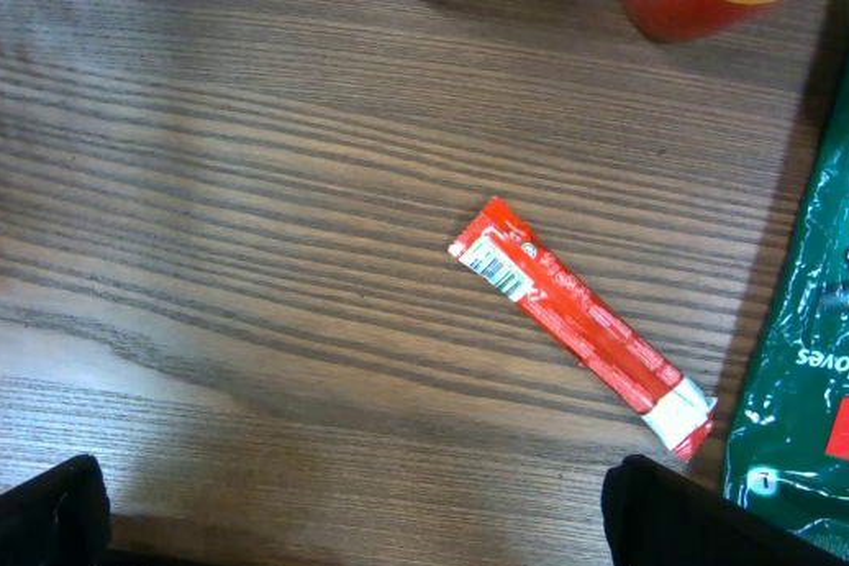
In the camera image, which one lacks the other on its right side: the green pouch or the slim red stick sachet near (500, 248)?
Answer:
the green pouch
Held up as a printed transparency and seen from its reverse side, which side of the slim red stick sachet near (500, 248) would the green pouch be on, right or left?
Answer:
left
Cutting away the image from the bottom up, is the slim red stick sachet near (500, 248) gone before the green pouch?
Answer:
no
